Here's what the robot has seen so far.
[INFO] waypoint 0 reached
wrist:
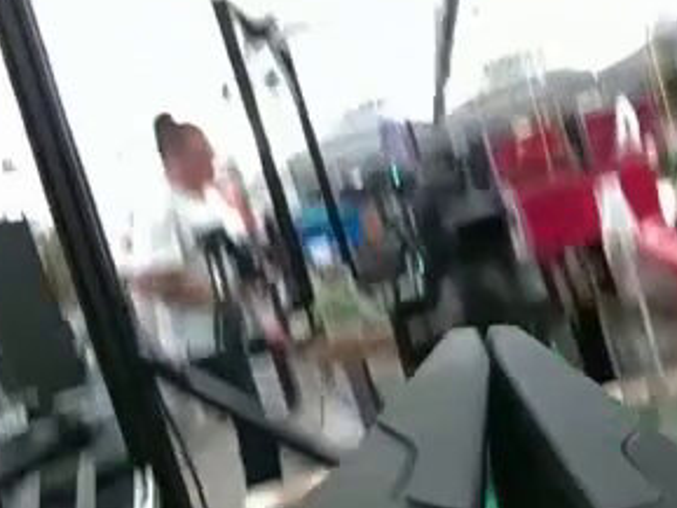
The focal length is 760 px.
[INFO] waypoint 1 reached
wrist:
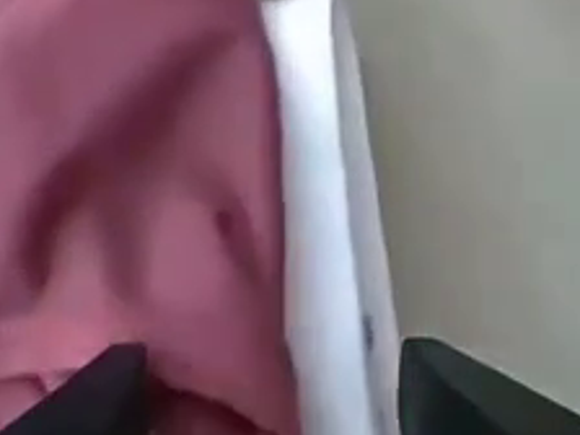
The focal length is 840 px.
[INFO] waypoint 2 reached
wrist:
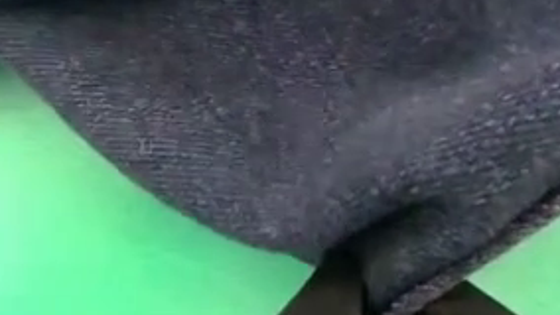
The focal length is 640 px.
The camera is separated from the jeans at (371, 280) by 89 millimetres.
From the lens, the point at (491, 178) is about 89 millimetres away.
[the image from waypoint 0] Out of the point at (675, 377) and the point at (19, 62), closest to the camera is the point at (675, 377).
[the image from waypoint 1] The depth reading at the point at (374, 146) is 136 millimetres.
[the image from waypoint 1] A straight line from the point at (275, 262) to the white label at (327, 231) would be 9 millimetres long.
